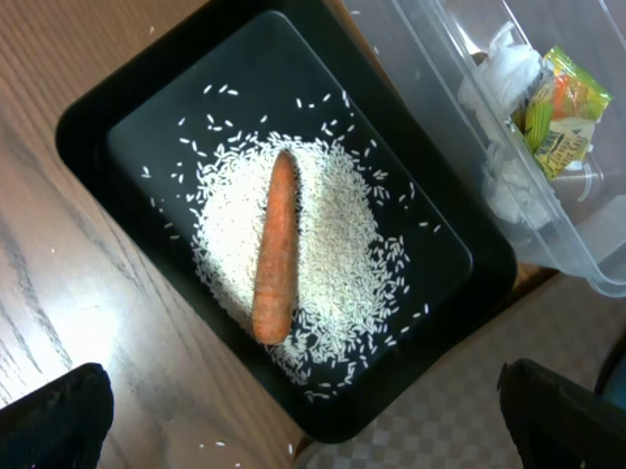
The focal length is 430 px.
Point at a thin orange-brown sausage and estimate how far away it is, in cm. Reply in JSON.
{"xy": [275, 288], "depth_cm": 28.0}
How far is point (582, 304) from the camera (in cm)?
34.6
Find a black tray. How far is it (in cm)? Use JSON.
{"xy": [269, 46], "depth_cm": 30.1}
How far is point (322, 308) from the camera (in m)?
0.309
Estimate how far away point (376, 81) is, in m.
0.280
